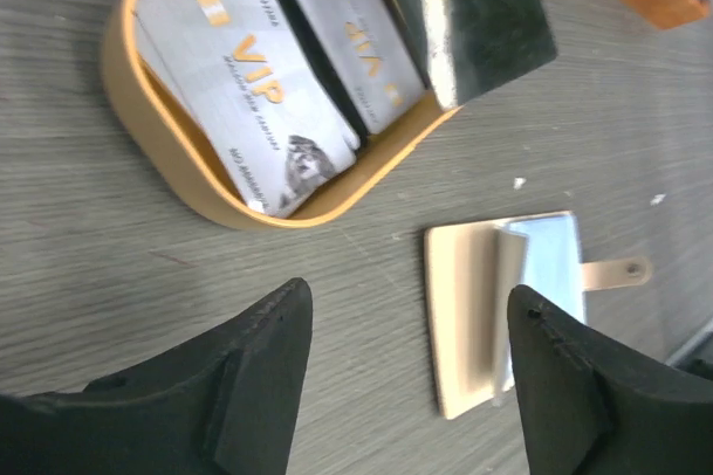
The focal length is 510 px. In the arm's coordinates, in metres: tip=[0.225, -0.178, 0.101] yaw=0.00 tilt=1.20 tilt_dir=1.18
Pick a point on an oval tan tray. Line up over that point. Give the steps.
Oval tan tray: pixel (172, 140)
Spot straight below the gripper: (264, 296)
Gap right in the picture ≈ -0.054 m
Gap up in the picture ≈ 0.044 m
Picture right, in the arm's axes = (cos(yaw), sin(yaw)) = (cos(0.00), sin(0.00)) = (1.000, 0.000)
Picture up, in the arm's axes = (-sin(yaw), cos(yaw)) = (0.000, 1.000)
Move = gap right × picture right + gap up × picture up = -0.054 × (1.000, 0.000) + 0.044 × (0.000, 1.000) = (-0.054, 0.044) m
New position = tip + move = (0.225, -0.178) + (-0.054, 0.044) = (0.171, -0.134) m
Distance to move = √((-0.054)² + 0.044²) = 0.070 m
Lined up before the move (within 0.02 m)? 0.070 ≥ 0.02, so no
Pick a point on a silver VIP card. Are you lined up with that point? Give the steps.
Silver VIP card: pixel (217, 45)
Spot straight below the gripper: (264, 296)
Gap right in the picture ≈ -0.037 m
Gap up in the picture ≈ 0.089 m
Picture right, in the arm's axes = (cos(yaw), sin(yaw)) = (cos(0.00), sin(0.00)) = (1.000, 0.000)
Picture up, in the arm's axes = (-sin(yaw), cos(yaw)) = (0.000, 1.000)
Move = gap right × picture right + gap up × picture up = -0.037 × (1.000, 0.000) + 0.089 × (0.000, 1.000) = (-0.037, 0.089) m
New position = tip + move = (0.225, -0.178) + (-0.037, 0.089) = (0.188, -0.089) m
Distance to move = √((-0.037)² + 0.089²) = 0.096 m
Lined up (within 0.02 m)? 0.096 ≥ 0.02, so no
